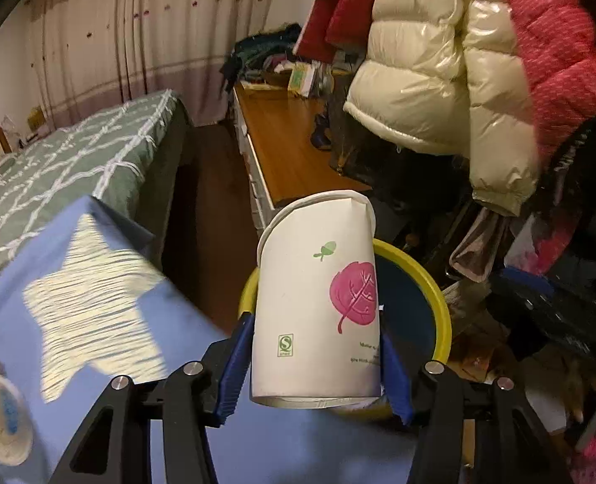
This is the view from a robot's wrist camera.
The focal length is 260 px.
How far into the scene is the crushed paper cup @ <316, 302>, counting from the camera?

About 0.088 meters.

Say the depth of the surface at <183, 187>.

About 1.727 meters.

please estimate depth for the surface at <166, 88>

The surface at <166, 88> sits about 2.082 meters away.

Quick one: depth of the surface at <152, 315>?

Roughly 0.192 meters from the viewpoint.

